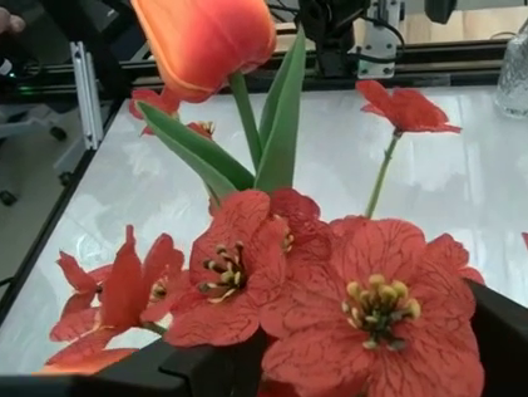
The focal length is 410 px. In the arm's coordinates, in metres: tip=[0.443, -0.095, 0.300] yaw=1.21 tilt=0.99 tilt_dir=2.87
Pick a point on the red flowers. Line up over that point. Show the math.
Red flowers: pixel (345, 295)
Spot straight below the gripper: (365, 297)
Gap right in the picture: about -0.003 m
Gap up in the picture: about -0.016 m
Picture right, in the arm's axes = (cos(yaw), sin(yaw)) = (cos(1.21), sin(1.21)) = (0.353, 0.936)
Picture up, in the arm's axes = (-sin(yaw), cos(yaw)) = (-0.936, 0.353)
Move = gap right * picture right + gap up * picture up = -0.003 * (0.353, 0.936) + (-0.016) * (-0.936, 0.353) = (0.014, -0.008) m
Goal = tip + move = (0.443, -0.095) + (0.014, -0.008) = (0.457, -0.103) m
Distance to move = sqrt(0.014^2 + (-0.008)^2) = 0.016 m
Lined up before the move (within 0.02 m)? 0.016 < 0.02, so yes
